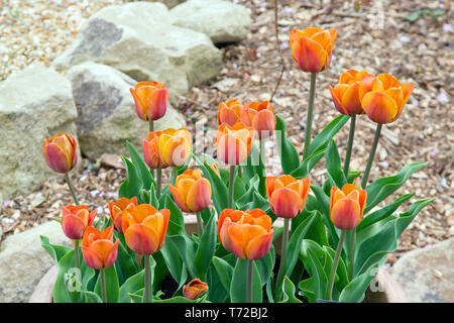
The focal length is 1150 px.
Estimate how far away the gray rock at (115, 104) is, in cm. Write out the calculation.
Edges: (76, 122), (185, 122)
Real size: about 25.8 cm
Apparent size = 185 - 76 = 109 px
Distance = focal length * real size / apparent size = 1150 * 25.8 / 109 = 272.2 cm
